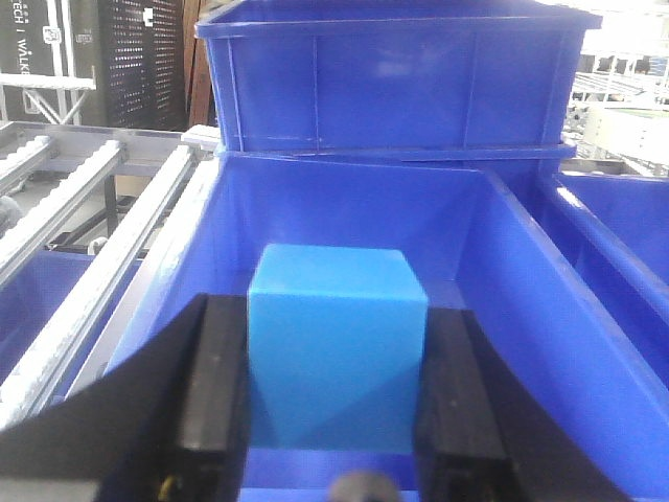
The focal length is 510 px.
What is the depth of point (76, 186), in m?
0.91
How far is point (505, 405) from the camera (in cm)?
8.3
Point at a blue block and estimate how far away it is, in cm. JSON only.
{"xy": [337, 357], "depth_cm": 10.2}
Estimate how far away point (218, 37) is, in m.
0.60
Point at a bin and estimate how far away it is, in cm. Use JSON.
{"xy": [523, 303], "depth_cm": 51.0}
